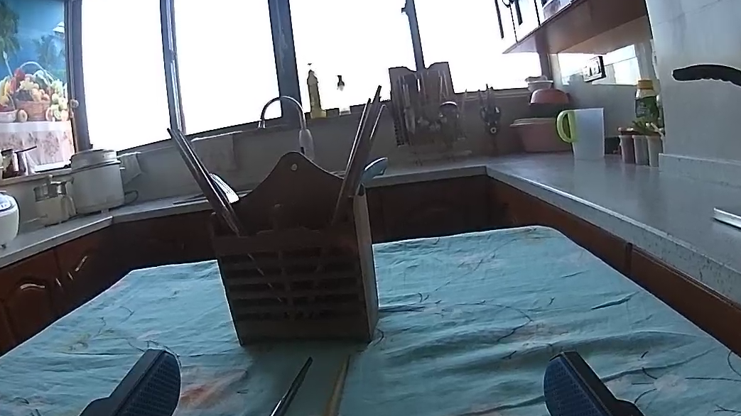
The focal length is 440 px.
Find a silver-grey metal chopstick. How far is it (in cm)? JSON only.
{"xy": [293, 390], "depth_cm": 32.8}
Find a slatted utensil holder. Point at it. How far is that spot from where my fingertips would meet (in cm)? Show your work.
Where the fingertips would meet: pixel (363, 345), depth: about 12.9 cm
Slatted utensil holder: pixel (297, 275), depth: about 40.5 cm
Ahead = object depth - fingertip depth = 40.5 - 12.9 = 27.6 cm
Right of the fingertips: about -5.9 cm
Down from the fingertips: about 1.0 cm
Total distance = sqrt(ahead^2 + right^2 + down^2) = sqrt(27.6^2 + (-5.9)^2 + 1.0^2) = 28.2 cm
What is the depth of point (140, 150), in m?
2.086
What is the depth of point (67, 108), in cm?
209.8
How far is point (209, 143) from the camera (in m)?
1.986
